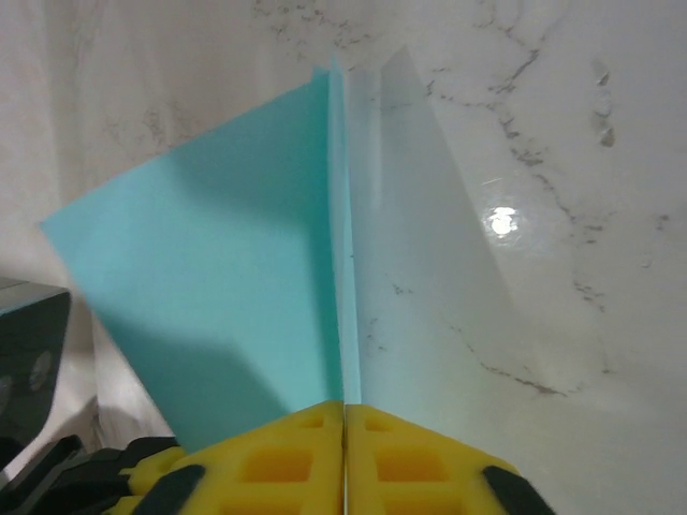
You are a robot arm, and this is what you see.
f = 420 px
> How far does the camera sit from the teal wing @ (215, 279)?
13.3 centimeters
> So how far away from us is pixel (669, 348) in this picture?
6.8 centimeters
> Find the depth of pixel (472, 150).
9.4 centimeters
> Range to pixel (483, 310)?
9.5 centimeters
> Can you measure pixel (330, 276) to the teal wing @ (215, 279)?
3.7 centimeters
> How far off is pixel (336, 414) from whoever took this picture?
8.2 centimeters
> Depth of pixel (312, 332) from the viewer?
12.9 centimeters
